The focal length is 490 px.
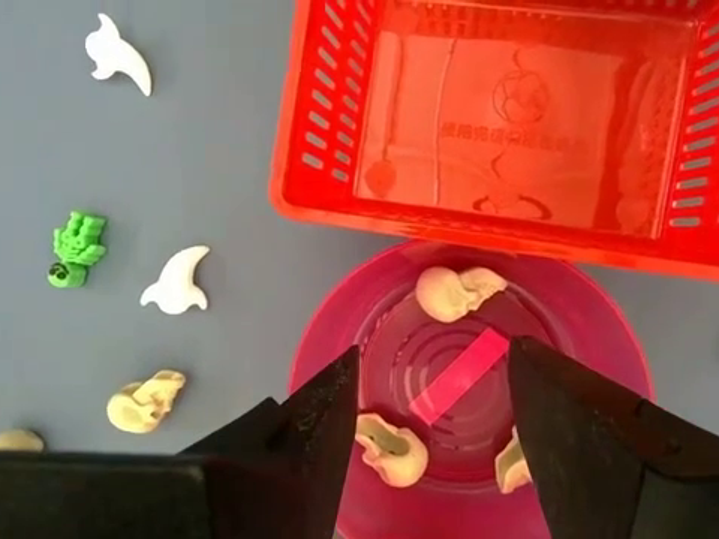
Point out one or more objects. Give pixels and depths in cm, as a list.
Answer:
- pink strip (463,373): 19.7 cm
- pink bowl (328,324): 17.3 cm
- red basket (306,135): 16.6 cm

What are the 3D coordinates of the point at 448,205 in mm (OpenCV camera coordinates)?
(36, -26, 197)

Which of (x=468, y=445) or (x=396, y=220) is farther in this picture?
(x=468, y=445)

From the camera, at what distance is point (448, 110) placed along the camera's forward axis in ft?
0.645

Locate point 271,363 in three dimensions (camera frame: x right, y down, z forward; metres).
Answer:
(-0.038, 0.041, 0.214)

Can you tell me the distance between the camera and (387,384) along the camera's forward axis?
0.666 ft

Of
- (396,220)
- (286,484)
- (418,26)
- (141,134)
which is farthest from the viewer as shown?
(141,134)

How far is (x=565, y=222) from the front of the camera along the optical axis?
0.621ft

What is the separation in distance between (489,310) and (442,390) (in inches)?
1.50

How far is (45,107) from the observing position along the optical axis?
0.747ft

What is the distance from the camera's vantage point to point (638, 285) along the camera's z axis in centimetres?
18.7

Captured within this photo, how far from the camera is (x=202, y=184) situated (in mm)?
216

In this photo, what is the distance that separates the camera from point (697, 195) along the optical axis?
16.6 centimetres

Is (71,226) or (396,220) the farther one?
(71,226)

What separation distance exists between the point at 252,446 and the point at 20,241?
22.8cm

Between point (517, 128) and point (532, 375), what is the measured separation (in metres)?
0.135

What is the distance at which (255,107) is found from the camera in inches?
8.33
